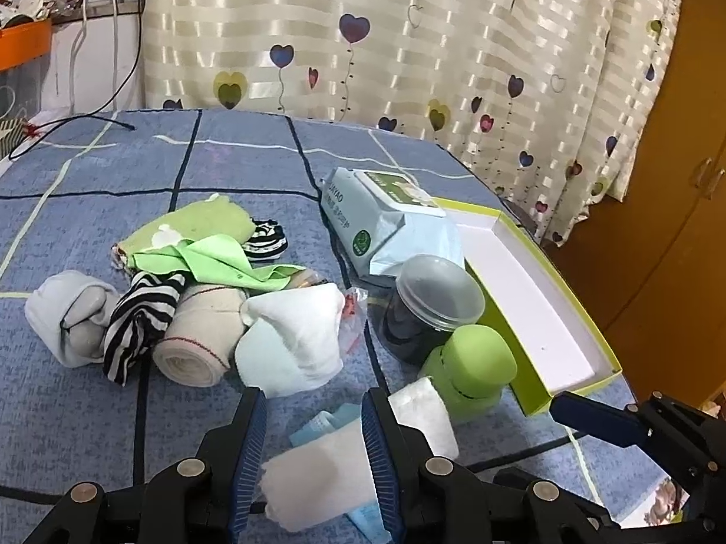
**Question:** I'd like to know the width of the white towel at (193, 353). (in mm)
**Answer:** 41 mm.

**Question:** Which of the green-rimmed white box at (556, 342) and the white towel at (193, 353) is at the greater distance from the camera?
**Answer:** The green-rimmed white box.

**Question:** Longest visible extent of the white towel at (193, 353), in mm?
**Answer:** 68 mm.

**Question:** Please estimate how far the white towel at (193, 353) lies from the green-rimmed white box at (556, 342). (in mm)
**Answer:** 360 mm.

